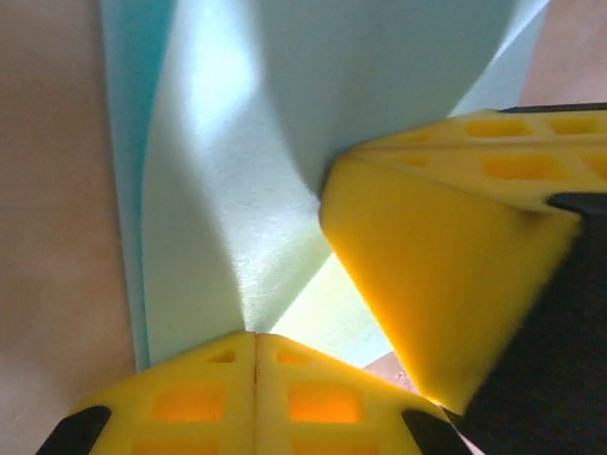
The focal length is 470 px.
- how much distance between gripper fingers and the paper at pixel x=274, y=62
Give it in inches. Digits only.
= 2.3
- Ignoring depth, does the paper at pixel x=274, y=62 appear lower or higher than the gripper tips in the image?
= higher
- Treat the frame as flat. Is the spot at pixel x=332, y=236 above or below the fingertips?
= above
